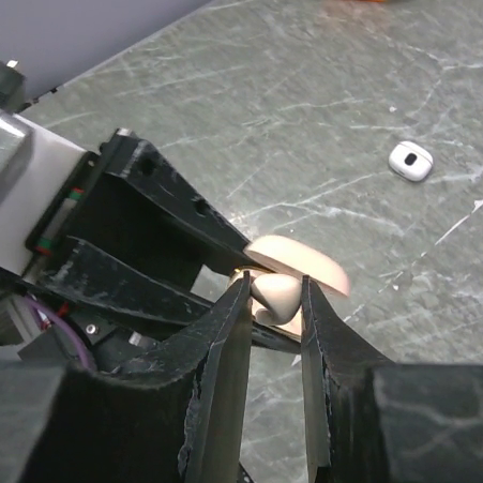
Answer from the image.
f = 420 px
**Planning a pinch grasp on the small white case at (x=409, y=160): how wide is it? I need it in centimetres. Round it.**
About 5 cm, judging by the image.

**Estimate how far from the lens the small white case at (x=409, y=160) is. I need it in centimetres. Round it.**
Roughly 54 cm.

